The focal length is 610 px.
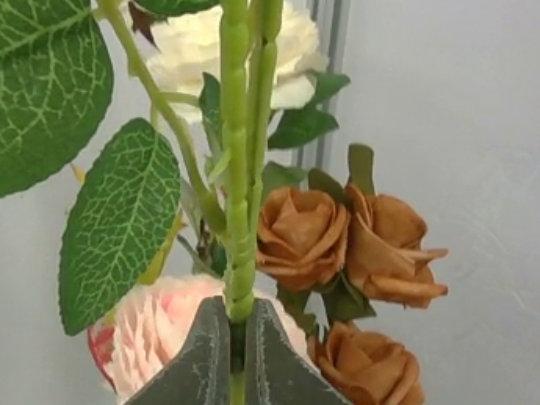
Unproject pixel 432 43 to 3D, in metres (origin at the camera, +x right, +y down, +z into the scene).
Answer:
(0.131, -0.129, 0.503)

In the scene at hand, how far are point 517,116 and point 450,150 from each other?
0.071 metres

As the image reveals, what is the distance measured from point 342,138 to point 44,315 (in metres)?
0.344

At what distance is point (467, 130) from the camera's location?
490 millimetres

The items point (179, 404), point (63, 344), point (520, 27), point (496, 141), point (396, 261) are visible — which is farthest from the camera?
point (63, 344)

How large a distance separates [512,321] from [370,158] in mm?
285

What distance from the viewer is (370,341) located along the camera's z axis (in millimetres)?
256

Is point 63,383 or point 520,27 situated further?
point 63,383

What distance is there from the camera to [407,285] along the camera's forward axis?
243 millimetres

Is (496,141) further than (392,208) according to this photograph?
Yes

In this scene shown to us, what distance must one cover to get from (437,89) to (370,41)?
91mm

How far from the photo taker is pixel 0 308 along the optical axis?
0.557 meters

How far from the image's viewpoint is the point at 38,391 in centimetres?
62.5

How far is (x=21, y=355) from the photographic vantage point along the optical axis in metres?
0.592

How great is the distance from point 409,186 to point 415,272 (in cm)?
32.3

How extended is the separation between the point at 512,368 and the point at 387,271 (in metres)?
0.313

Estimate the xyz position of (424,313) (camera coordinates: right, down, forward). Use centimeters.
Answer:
(14.5, 10.5, 57.6)

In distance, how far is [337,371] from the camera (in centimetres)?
24.7

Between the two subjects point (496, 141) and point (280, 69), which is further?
point (496, 141)

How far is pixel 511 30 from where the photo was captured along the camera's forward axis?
1.445 feet

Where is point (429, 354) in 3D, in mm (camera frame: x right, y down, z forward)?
(152, 145, 581)

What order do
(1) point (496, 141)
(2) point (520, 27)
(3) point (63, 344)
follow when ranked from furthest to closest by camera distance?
(3) point (63, 344), (1) point (496, 141), (2) point (520, 27)

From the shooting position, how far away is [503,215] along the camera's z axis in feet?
1.559
